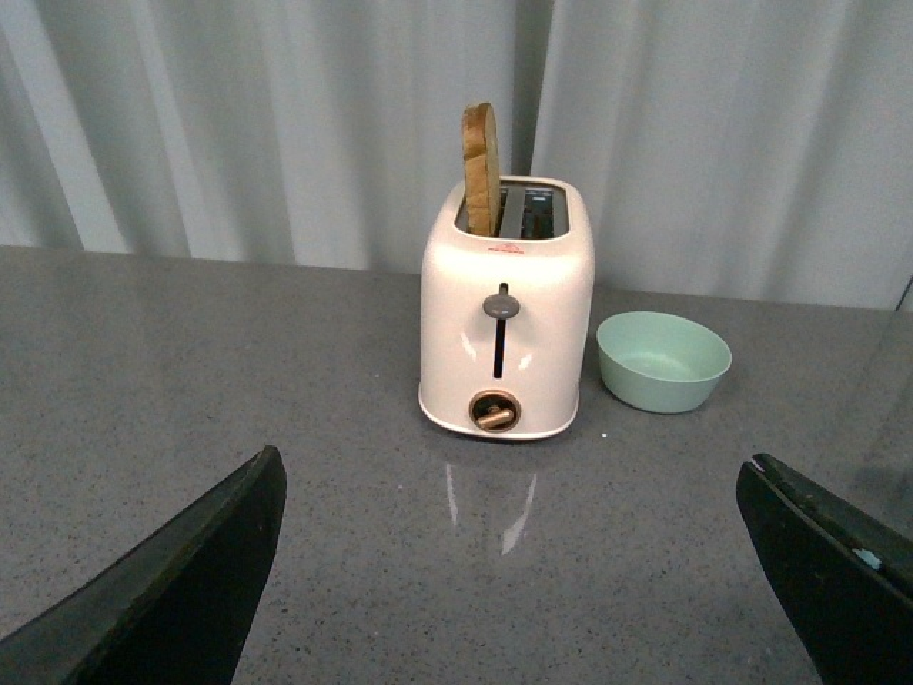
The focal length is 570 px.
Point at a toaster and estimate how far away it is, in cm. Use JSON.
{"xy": [505, 298], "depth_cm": 36.9}
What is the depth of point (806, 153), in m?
0.600
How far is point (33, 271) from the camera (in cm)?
74.0
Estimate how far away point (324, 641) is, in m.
0.318
